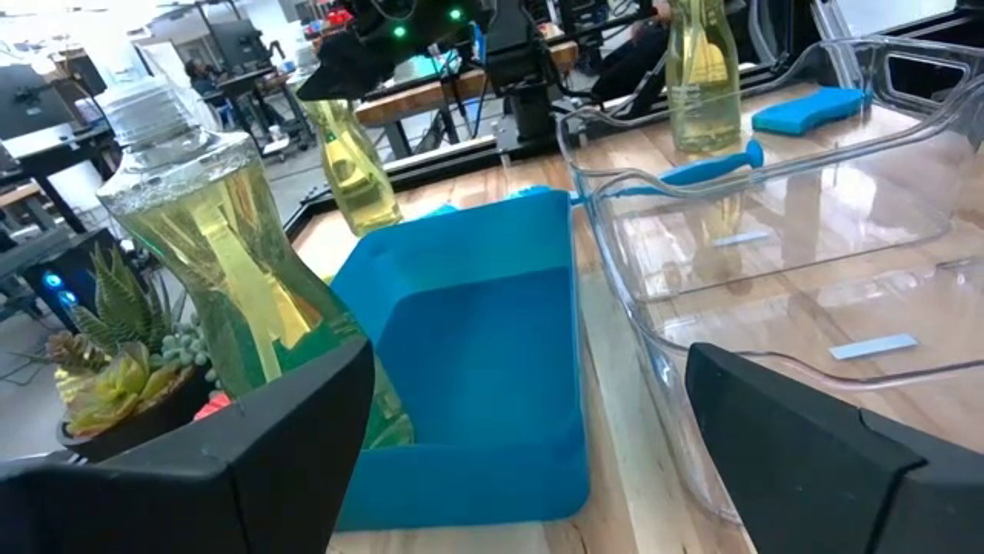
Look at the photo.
1. To get my fingers lined up with the small green potted plant, which way and how far do I move sideways?
[a] right: 25.2 cm
[b] left: 25.2 cm
[b] left: 25.2 cm
2. Is the tray seen at (787,260) leftward or rightward of the gripper?
[a] left
[b] right
[b] right
3. Tell me how much farther the gripper must advance to line up with the small green potted plant.
[a] 26.3 cm
[b] 18.6 cm
[b] 18.6 cm
4. Would moving the gripper 10 cm in its pointing direction leave it still before the tray seen at (787,260)?
[a] Yes
[b] No
[a] Yes
